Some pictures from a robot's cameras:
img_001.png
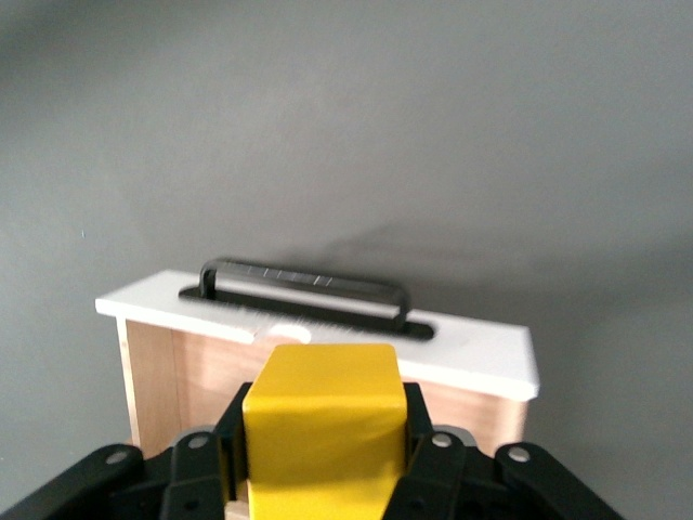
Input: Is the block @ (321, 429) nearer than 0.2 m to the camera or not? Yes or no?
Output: Yes
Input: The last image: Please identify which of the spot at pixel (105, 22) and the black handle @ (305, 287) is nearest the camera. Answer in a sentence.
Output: The nearer one is the black handle @ (305, 287).
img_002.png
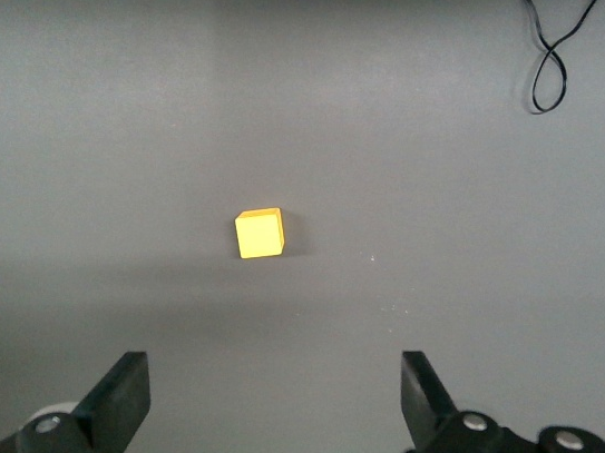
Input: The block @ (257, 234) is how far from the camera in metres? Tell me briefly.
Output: About 0.516 m.
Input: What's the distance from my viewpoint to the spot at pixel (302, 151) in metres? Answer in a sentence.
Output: It's roughly 0.546 m from the lens.
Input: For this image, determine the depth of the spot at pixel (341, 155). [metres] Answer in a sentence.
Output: It's roughly 0.546 m from the lens.
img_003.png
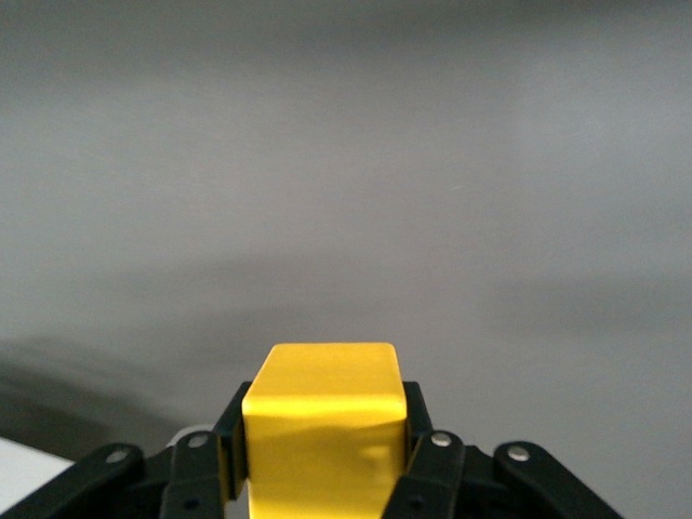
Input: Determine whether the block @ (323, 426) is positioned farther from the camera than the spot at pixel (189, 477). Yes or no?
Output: Yes
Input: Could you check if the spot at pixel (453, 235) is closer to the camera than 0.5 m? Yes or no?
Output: Yes
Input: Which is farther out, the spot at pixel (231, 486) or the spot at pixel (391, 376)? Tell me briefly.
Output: Looks like the spot at pixel (391, 376).
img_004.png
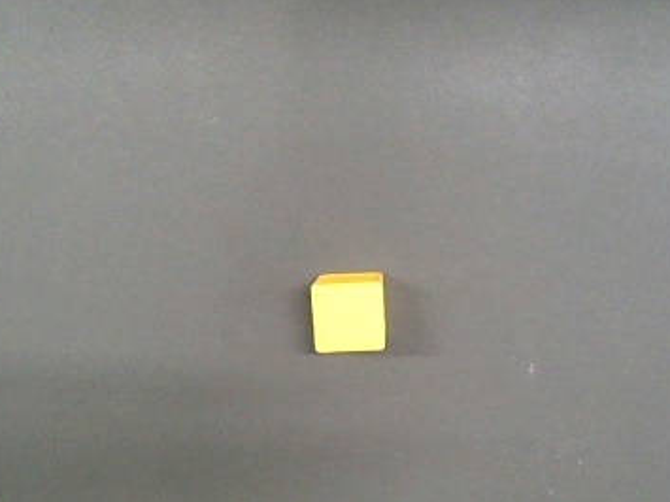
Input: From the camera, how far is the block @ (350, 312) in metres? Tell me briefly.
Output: Maybe 0.517 m.
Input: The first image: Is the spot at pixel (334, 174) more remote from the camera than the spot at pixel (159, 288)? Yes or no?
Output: Yes
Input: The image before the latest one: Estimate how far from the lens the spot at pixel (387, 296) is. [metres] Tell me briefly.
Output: 0.431 m or so.
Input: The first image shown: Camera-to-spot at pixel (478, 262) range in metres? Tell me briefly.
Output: Maybe 0.405 m.
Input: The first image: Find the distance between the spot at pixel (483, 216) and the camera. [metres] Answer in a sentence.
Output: It's 0.391 m away.
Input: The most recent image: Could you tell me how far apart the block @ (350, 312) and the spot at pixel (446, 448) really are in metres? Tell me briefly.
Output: Approximately 0.152 m.
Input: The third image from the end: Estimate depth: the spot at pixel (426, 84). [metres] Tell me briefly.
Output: 0.526 m from the camera.
